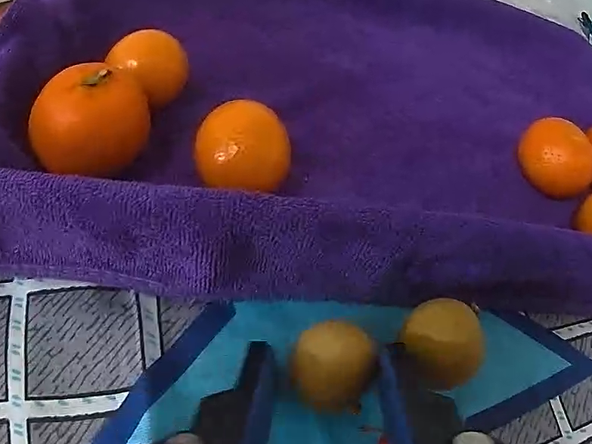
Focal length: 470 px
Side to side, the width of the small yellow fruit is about 0.022 m.
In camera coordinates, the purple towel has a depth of 0.207 m.
